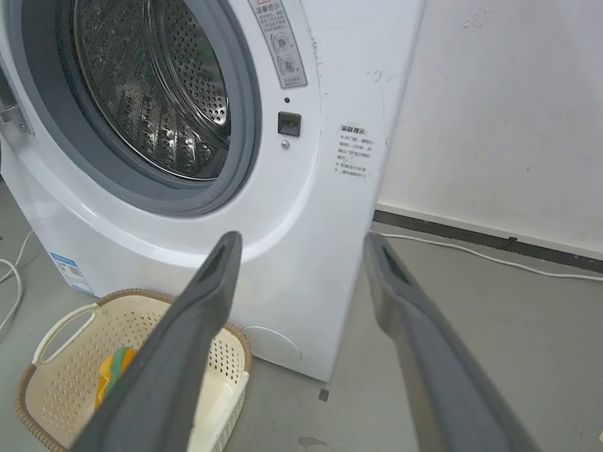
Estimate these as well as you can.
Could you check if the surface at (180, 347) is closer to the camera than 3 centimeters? No.
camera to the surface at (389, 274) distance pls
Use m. ~0.090 meters.
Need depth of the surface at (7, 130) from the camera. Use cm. ~41.6 centimeters.
